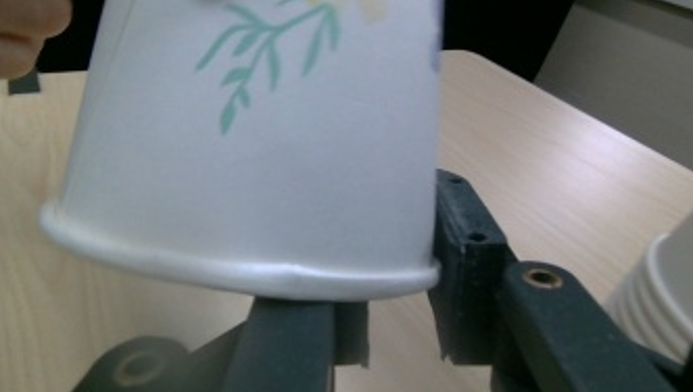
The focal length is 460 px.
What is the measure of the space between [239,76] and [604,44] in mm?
1359

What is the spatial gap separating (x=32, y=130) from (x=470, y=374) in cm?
31.9

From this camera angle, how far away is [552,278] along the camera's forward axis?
0.073m

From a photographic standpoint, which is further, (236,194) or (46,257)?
(46,257)

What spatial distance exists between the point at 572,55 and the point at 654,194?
1.002m

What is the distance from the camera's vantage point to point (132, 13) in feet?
0.235

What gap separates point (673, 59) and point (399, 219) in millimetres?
1302

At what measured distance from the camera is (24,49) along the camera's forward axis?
137mm

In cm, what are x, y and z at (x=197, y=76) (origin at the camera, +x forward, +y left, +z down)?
(6.9, 2.3, -1.9)

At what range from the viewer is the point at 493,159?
0.391 meters

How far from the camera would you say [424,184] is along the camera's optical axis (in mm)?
80

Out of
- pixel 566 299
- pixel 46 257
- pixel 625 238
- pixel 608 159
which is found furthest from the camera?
pixel 608 159

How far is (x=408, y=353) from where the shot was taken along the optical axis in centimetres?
22.1

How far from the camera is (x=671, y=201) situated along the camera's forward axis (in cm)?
38.4

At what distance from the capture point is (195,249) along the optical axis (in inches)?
2.72

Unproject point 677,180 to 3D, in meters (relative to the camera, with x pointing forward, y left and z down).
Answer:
(0.417, -0.310, -0.015)

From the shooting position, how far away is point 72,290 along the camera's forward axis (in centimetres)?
21.7

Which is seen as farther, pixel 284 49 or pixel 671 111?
pixel 671 111

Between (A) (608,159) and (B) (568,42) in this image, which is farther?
(B) (568,42)

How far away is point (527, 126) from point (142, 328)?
0.395 metres

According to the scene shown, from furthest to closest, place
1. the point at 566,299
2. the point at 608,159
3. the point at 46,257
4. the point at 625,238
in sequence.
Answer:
the point at 608,159 > the point at 625,238 > the point at 46,257 > the point at 566,299

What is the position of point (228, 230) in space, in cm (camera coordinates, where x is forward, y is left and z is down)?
(6.9, 1.8, 0.5)

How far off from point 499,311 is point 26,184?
0.290m
